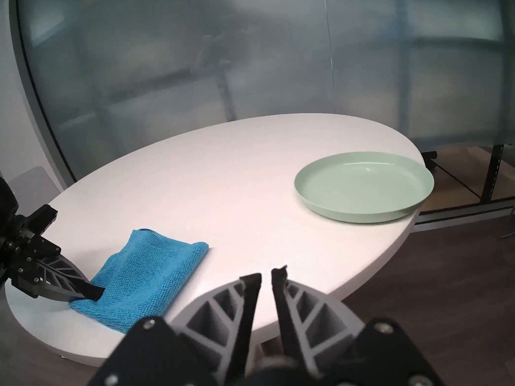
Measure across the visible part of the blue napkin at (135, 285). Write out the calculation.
Actual span ≈ 12.2 cm
Edges: (103, 323), (174, 240)
Apparent span = √((174 - 103)² + (323 - 240)²) = 109 px
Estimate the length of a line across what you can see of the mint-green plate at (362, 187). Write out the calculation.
Actual span ≈ 17.7 cm
Edges: (295, 187), (433, 187)
Apparent span = 433 - 295 = 138 px
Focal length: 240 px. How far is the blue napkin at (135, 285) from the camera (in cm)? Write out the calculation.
Distance = focal length × actual span / apparent span = 240 × 12.2 / 109 = 26.9 cm
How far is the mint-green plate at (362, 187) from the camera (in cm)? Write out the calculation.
Distance = focal length × actual span / apparent span = 240 × 17.7 / 138 = 30.8 cm
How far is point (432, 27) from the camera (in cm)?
77.1
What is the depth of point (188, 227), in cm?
33.3
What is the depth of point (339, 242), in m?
0.253
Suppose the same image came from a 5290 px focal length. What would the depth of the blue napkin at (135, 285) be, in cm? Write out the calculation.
Distance = focal length × actual span / apparent span = 5290 × 12.2 / 109 = 592.1 cm
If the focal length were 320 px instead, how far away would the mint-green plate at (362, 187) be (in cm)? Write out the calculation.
Distance = focal length × actual span / apparent span = 320 × 17.7 / 138 = 41.0 cm
